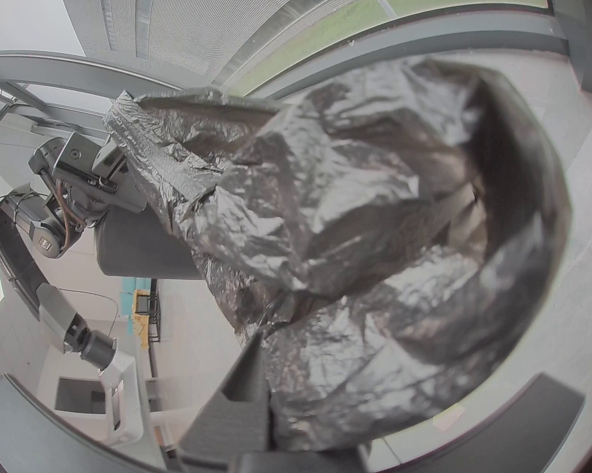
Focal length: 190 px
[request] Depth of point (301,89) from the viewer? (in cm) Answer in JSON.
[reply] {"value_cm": 56.4}
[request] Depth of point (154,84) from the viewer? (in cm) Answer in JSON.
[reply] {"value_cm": 68.6}
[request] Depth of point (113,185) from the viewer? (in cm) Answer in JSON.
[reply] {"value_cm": 14.0}
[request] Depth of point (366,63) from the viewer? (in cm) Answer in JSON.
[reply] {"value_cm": 37.5}
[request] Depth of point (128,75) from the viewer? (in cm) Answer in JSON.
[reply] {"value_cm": 57.4}
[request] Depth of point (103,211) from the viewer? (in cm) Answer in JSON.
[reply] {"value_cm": 17.5}
